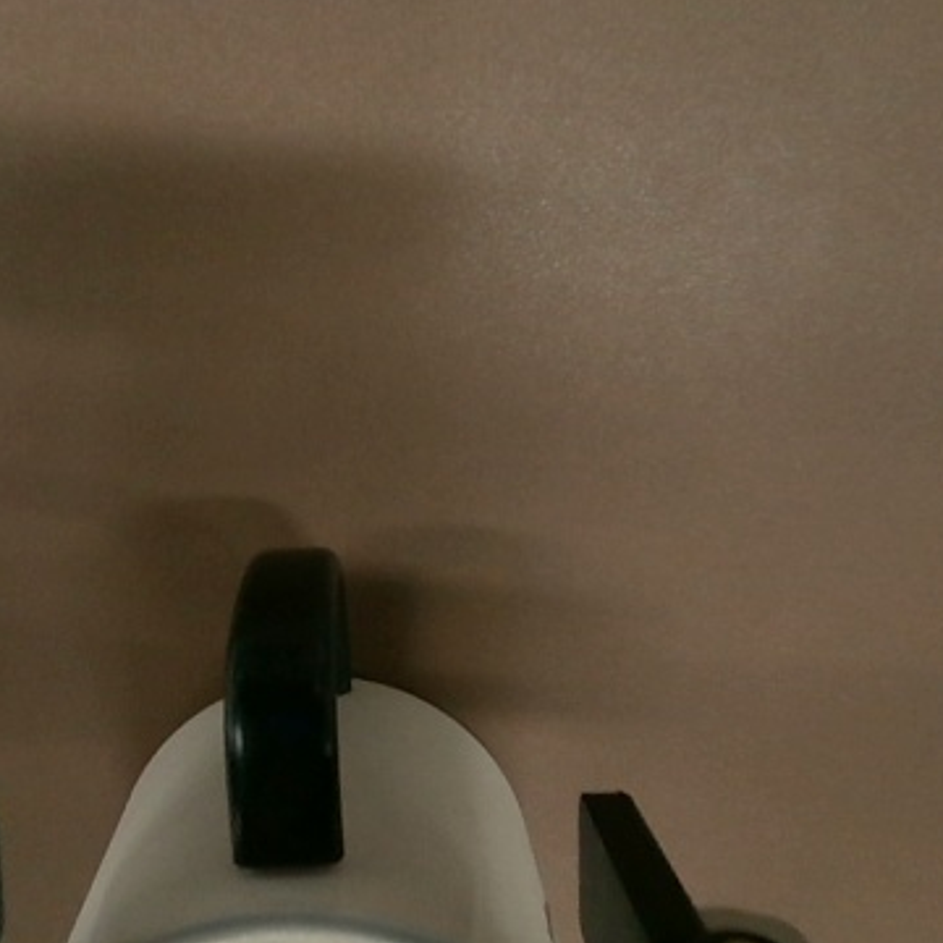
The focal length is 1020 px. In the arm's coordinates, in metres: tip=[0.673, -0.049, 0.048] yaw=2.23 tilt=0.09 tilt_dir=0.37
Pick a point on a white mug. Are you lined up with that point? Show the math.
White mug: at (299, 886)
Going straight down, the gripper lands at: (289, 813)
Gap right in the picture: about 0.002 m
Gap up in the picture: about 0.003 m
Picture right, in the arm's axes = (cos(yaw), sin(yaw)) = (cos(2.23), sin(2.23)) = (-0.612, 0.790)
Picture up, in the arm's axes = (-sin(yaw), cos(yaw)) = (-0.790, -0.612)
Move = gap right * picture right + gap up * picture up = 0.002 * (-0.612, 0.790) + 0.003 * (-0.790, -0.612) = (-0.004, 0.000) m
Goal = tip + move = (0.673, -0.049) + (-0.004, 0.000) = (0.669, -0.049) m
Distance to move = sqrt((-0.004)^2 + 0.000^2) = 0.004 m
Lined up (within 0.02 m)? 0.004 < 0.02, so yes
